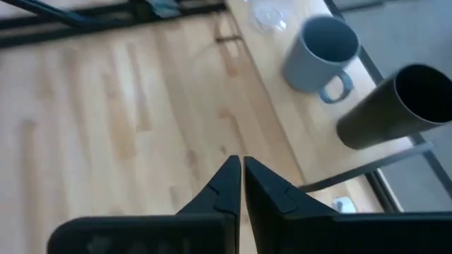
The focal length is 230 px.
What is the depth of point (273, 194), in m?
0.070
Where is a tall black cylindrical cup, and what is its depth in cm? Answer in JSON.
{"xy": [405, 108], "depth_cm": 23.8}
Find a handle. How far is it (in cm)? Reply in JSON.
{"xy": [347, 83], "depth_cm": 30.0}
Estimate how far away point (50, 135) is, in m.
0.451
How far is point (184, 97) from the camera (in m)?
0.515
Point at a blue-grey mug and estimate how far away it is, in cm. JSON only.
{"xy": [323, 51], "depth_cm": 35.6}
